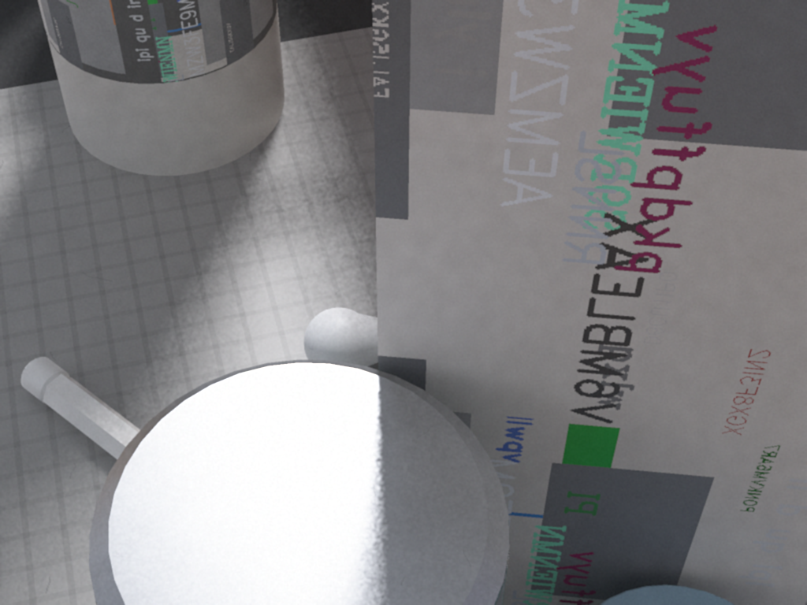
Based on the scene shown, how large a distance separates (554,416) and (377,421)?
4.0 centimetres

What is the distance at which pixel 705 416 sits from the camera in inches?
10.08

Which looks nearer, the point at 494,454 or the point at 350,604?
the point at 350,604

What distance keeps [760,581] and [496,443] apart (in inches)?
3.11

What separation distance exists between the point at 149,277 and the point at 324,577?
0.207m

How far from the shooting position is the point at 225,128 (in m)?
0.431

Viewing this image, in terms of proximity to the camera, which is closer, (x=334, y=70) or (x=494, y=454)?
(x=494, y=454)

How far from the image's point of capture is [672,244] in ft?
0.722

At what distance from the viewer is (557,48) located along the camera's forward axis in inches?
7.53

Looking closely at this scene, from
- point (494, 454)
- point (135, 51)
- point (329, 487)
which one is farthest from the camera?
point (135, 51)

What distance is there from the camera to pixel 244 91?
0.426 meters

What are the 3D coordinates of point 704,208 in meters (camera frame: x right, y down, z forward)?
(0.049, -0.015, 0.213)

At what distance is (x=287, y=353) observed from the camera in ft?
1.280

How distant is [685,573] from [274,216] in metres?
0.187

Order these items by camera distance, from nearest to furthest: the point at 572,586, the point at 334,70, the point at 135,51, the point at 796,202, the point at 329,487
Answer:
1. the point at 796,202
2. the point at 329,487
3. the point at 572,586
4. the point at 135,51
5. the point at 334,70

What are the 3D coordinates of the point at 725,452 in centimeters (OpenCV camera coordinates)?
(6.5, 3.0, 26.5)

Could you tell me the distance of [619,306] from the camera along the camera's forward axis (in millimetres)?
234

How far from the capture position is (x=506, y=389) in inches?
10.08

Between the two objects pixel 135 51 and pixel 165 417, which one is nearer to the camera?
pixel 165 417

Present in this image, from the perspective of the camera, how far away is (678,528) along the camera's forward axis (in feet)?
0.947

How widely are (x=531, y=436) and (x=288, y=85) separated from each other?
0.775 ft

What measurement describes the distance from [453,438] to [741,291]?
5.7 cm

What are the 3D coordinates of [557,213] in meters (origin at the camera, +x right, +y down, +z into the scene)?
(0.026, -0.015, 0.217)
